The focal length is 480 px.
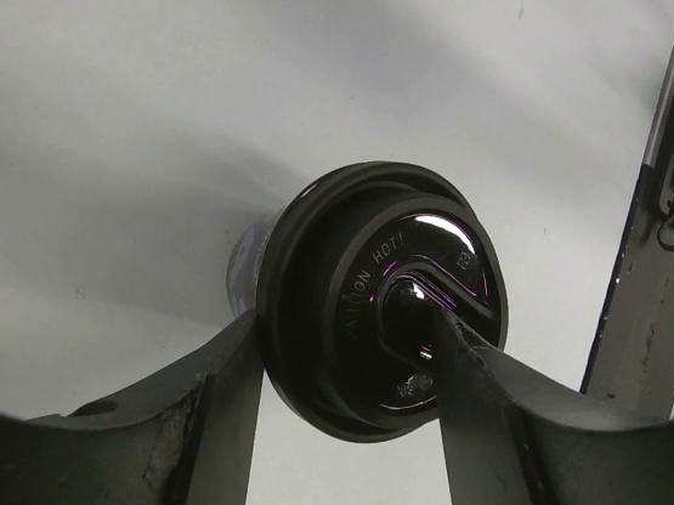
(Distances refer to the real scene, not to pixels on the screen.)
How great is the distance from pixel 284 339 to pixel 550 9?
0.309 m

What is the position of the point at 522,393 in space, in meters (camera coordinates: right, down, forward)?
(0.032, 0.025, 0.080)

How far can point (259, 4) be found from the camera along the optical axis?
0.226 metres

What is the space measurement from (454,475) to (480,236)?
7.2 cm

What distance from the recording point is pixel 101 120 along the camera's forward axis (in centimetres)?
19.8

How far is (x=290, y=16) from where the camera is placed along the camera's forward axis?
23.4 centimetres

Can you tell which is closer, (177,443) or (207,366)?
(177,443)

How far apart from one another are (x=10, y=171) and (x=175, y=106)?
69 mm

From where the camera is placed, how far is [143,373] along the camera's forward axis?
0.680 feet

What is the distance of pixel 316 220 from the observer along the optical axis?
0.134 m

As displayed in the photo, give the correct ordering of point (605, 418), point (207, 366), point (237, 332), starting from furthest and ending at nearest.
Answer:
point (237, 332) → point (207, 366) → point (605, 418)

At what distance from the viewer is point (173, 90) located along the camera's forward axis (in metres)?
0.210

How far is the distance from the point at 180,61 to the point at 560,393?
201mm

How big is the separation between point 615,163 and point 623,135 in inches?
0.97

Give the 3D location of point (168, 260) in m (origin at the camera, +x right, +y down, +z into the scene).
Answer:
(-0.074, 0.004, 0.211)

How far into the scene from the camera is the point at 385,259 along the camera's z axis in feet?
0.439

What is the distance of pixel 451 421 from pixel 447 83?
21.8cm

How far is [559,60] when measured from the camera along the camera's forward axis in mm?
323

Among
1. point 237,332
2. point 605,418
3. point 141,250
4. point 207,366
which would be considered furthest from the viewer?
point 141,250

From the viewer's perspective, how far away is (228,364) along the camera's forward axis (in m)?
0.101

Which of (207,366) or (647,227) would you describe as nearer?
(207,366)

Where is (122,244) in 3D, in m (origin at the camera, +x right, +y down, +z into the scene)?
(-0.090, -0.003, 0.202)

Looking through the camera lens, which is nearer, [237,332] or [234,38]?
[237,332]
